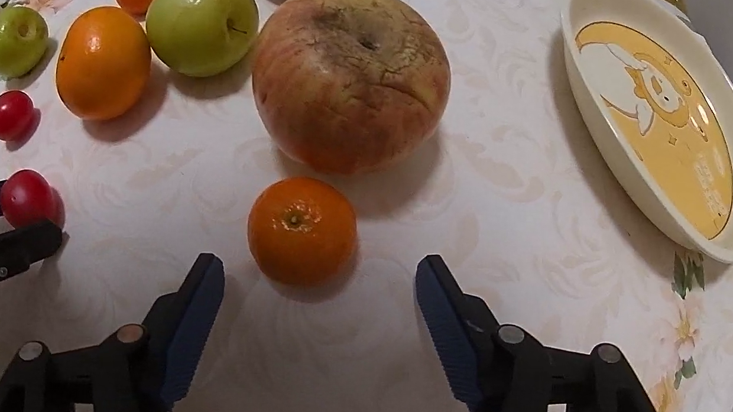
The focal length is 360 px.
Let me know whether the orange located at (302,224) exceeds 0.017 metres in width.
Yes
What's the camera depth reading for the orange located at (302,224)? Reply in plain English.
The distance from the camera to the orange located at (302,224) is 0.108 metres.
